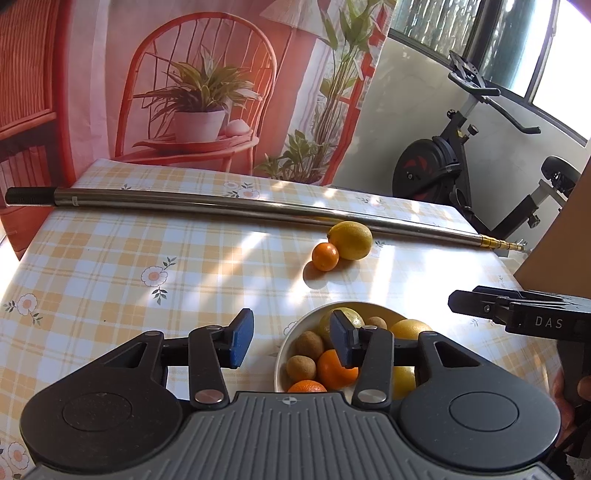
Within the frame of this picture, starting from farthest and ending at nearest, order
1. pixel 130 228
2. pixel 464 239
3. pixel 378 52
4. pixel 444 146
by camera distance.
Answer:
1. pixel 444 146
2. pixel 378 52
3. pixel 464 239
4. pixel 130 228

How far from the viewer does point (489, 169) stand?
3.790 ft

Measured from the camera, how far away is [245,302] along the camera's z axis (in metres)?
0.299

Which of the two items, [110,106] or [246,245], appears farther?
[110,106]

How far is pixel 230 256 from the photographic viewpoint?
34.6 centimetres

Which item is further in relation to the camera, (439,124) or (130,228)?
(439,124)

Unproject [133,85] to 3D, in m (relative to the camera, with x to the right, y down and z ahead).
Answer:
(-0.323, -0.341, 0.427)

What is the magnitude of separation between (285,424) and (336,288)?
30.7 centimetres

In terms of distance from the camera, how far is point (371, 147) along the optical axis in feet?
5.010

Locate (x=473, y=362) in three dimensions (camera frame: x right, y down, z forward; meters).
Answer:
(0.058, 0.035, 0.067)

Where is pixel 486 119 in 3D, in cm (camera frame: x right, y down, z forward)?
(108.3, -72.2, 111.0)

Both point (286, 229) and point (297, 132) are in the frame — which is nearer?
point (286, 229)

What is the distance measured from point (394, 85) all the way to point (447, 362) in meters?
1.619

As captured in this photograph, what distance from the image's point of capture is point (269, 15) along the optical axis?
0.496m

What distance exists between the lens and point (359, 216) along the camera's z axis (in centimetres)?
44.8

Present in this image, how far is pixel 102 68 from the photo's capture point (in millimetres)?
350

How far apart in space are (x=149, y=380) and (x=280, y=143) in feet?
2.940

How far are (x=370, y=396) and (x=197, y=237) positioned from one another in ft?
1.092

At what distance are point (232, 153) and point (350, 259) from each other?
524 millimetres

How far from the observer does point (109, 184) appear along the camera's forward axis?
1.300ft

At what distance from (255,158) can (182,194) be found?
0.515 meters

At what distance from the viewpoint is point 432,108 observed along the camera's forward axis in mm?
1359

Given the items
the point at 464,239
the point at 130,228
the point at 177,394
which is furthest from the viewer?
the point at 464,239
